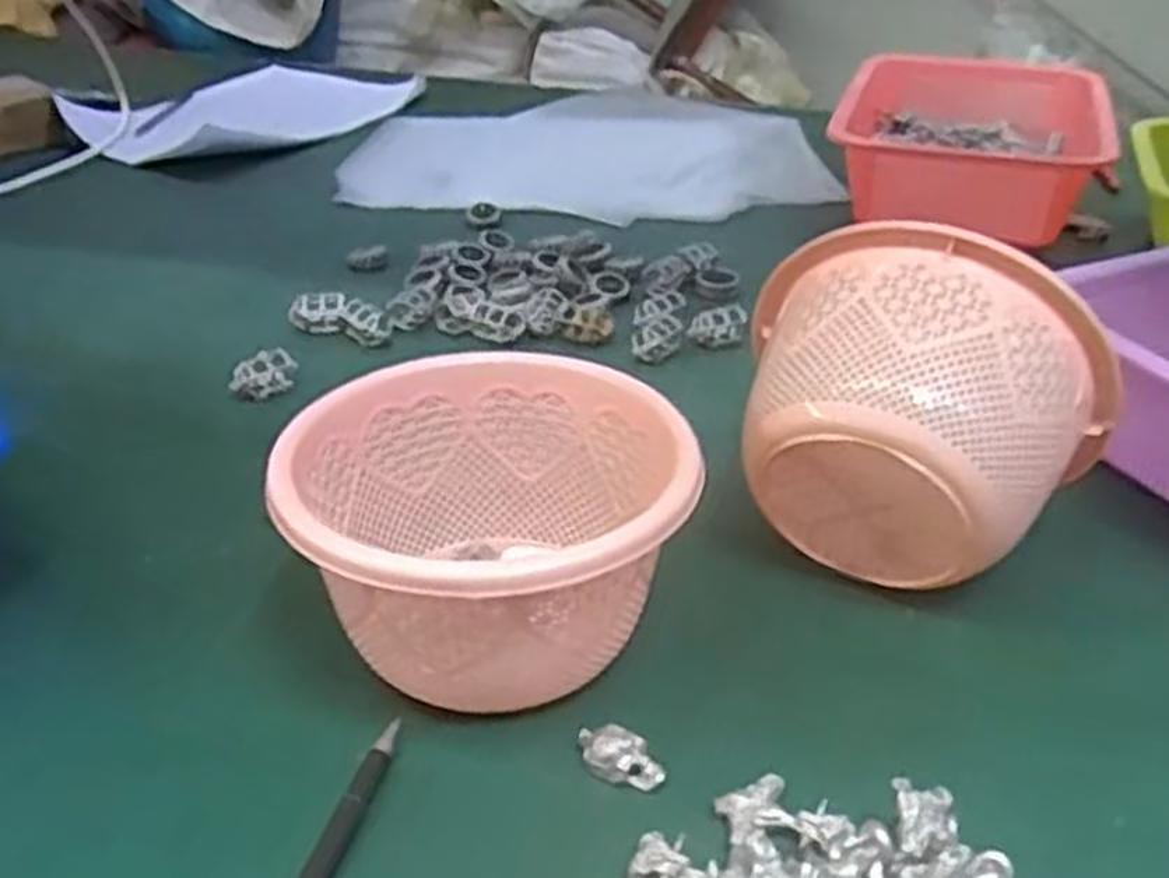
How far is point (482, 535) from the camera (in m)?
0.380
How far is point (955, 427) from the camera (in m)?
0.398
